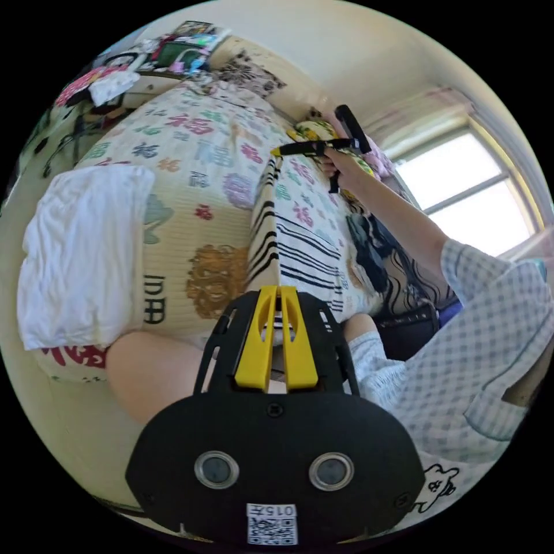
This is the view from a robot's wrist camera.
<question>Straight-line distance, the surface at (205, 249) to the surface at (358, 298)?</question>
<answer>784 millimetres</answer>
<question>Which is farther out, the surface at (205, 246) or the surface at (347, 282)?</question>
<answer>The surface at (347, 282)</answer>
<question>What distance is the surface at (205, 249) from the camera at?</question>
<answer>377 millimetres</answer>
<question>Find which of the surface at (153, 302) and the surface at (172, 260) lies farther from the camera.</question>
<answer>The surface at (172, 260)</answer>
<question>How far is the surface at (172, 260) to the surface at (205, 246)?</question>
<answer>91 millimetres</answer>
